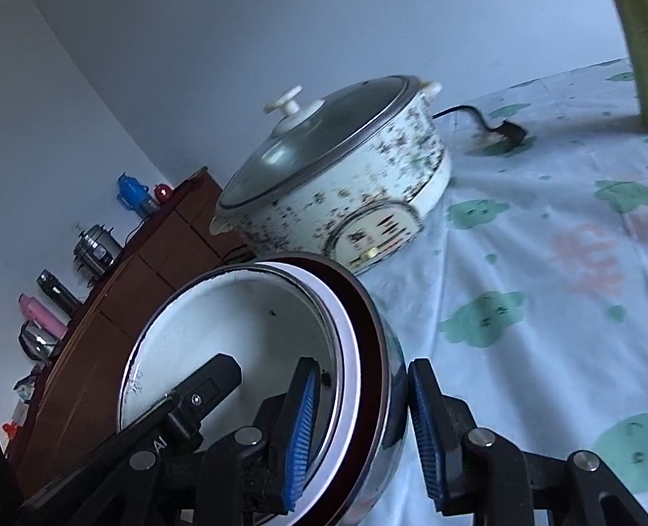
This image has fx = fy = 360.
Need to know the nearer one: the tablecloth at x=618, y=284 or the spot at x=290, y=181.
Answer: tablecloth at x=618, y=284
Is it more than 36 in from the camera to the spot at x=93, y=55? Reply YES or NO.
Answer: YES
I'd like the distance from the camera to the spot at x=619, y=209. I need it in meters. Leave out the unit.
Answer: 0.215
